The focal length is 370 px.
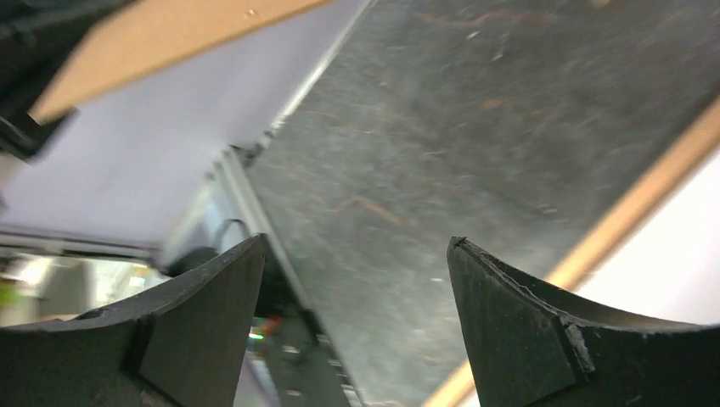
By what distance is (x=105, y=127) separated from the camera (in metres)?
0.564

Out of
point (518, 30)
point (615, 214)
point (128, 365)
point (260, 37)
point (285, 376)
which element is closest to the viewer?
point (128, 365)

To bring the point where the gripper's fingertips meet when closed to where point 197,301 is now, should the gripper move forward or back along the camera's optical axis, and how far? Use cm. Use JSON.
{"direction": "back", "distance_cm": 6.1}

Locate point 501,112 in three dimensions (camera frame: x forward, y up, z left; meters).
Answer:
(0.390, 0.099, -0.153)

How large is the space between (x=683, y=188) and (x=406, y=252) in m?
0.252

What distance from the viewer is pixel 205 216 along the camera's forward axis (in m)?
0.691

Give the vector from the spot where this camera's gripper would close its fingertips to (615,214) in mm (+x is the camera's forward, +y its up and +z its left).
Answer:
(146, 9, -211)

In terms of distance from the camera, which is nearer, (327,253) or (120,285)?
(327,253)

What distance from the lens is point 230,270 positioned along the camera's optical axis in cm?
11.1

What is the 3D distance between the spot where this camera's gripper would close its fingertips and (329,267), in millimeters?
344

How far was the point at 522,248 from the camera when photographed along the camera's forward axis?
0.349 meters

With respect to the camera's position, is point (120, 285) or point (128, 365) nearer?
point (128, 365)

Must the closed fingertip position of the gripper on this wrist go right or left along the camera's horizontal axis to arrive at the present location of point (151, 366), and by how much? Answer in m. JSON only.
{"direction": "left", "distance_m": 0.038}

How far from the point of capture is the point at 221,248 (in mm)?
635

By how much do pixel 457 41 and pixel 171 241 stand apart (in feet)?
2.128

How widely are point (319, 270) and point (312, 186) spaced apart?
0.123m

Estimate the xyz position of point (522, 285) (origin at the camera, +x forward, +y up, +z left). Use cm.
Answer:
(9.3, -2.1, -4.2)

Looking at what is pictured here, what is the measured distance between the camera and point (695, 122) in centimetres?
29.2

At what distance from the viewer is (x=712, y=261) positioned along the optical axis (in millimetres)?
268

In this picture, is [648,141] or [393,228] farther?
[393,228]

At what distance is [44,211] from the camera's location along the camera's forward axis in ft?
1.999

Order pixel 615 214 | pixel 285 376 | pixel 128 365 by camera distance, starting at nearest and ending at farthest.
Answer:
pixel 128 365
pixel 615 214
pixel 285 376

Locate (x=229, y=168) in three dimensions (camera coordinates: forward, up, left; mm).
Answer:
(678, 68, 238)

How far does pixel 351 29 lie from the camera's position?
55.9 centimetres

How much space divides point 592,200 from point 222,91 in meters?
0.560

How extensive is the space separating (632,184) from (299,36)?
0.524 metres

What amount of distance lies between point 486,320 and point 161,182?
2.325ft
